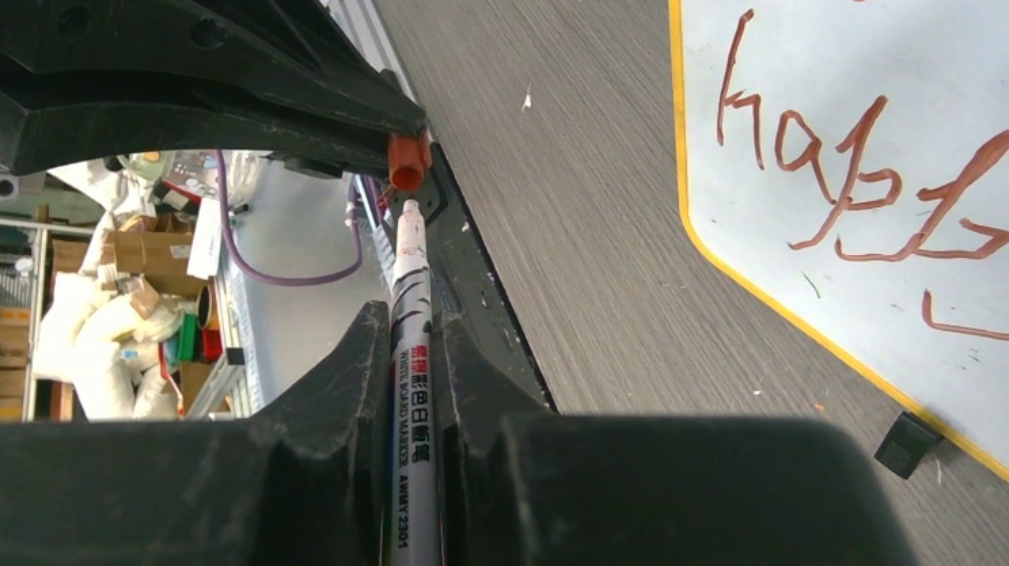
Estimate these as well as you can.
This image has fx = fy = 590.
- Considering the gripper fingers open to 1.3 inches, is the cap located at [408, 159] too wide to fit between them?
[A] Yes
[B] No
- B
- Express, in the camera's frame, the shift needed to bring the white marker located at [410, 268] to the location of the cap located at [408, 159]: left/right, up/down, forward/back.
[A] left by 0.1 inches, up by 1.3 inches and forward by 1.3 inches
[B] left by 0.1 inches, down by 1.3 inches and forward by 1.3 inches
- A
